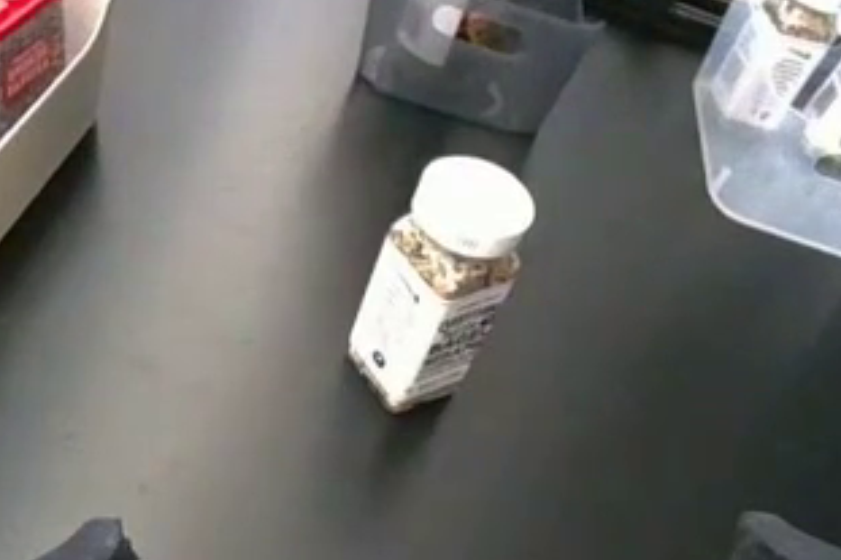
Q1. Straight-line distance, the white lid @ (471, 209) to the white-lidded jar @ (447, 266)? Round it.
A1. 1 in

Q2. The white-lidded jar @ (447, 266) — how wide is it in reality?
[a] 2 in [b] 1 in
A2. a

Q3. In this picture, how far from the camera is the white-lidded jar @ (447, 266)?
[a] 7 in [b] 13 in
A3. b

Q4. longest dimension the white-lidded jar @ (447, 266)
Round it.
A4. 4 in

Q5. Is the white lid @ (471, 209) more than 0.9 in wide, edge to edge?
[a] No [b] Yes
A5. b

